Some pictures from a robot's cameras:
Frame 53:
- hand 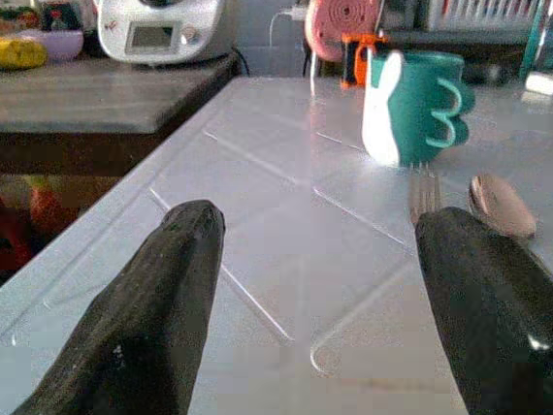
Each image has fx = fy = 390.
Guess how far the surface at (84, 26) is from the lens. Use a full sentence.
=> Seen from the camera, the surface at (84, 26) lies at a depth of 108.1 cm.
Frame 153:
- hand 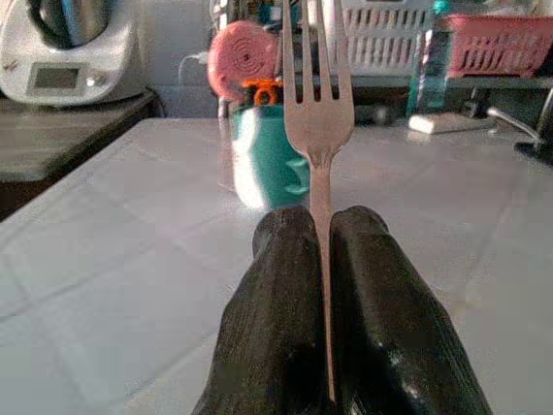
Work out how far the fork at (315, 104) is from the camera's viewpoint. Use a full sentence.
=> The depth of the fork at (315, 104) is 12.8 cm.
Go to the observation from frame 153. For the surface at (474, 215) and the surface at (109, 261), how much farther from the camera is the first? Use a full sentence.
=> The surface at (474, 215) is farther from the camera than the surface at (109, 261) by 8.7 cm.
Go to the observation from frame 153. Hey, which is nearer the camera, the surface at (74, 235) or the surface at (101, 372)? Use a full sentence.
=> Comparing the surface at (74, 235) and the surface at (101, 372), the smaller distance from the camera belongs to the surface at (101, 372).
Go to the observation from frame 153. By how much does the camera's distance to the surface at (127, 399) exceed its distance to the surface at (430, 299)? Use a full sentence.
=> Seen from the camera, the surface at (127, 399) lies further off than the surface at (430, 299) by about 12.7 cm.
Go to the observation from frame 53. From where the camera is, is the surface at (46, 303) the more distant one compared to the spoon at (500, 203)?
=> no
